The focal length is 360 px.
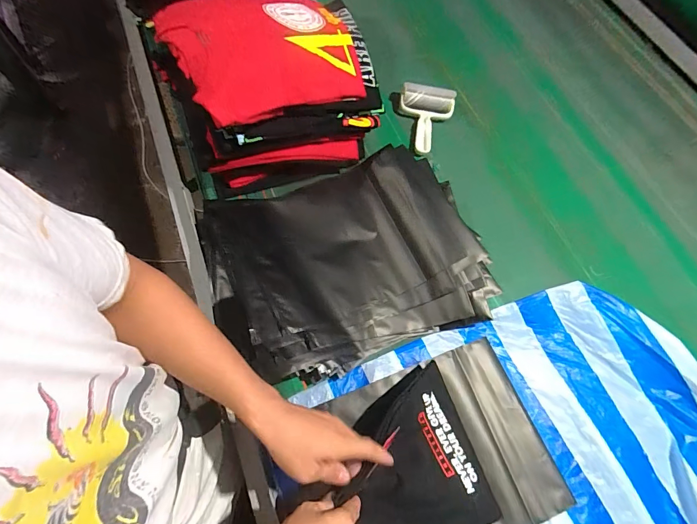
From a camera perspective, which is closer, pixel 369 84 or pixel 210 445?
pixel 210 445

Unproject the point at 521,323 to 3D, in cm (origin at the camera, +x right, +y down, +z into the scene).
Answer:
(29.3, 10.5, 60.7)

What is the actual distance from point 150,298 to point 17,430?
188 mm

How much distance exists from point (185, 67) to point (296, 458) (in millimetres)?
506

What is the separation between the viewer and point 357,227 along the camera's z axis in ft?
2.118

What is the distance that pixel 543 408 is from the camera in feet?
1.869

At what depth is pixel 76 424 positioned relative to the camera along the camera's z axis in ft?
0.795

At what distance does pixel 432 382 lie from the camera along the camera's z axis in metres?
0.534

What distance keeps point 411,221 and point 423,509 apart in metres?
0.429

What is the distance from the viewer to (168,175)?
68.2cm

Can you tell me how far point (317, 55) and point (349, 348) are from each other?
447mm

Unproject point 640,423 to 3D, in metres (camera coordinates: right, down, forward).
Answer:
(0.455, 0.251, 0.559)

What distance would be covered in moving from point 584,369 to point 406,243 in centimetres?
35.7

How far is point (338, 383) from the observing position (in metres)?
0.560

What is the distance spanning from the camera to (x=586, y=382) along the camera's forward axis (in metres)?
0.581

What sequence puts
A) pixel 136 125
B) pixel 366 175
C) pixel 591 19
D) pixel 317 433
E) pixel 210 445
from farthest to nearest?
1. pixel 136 125
2. pixel 591 19
3. pixel 366 175
4. pixel 210 445
5. pixel 317 433

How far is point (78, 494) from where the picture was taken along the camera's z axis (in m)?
0.257

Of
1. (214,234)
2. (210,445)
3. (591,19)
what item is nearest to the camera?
(210,445)

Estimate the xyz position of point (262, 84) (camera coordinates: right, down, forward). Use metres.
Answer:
(-0.121, -0.251, 0.507)

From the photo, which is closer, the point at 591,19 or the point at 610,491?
the point at 610,491

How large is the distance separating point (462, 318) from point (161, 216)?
1449 millimetres

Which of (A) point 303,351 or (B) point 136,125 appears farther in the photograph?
(B) point 136,125

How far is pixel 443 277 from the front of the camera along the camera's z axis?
0.587 m
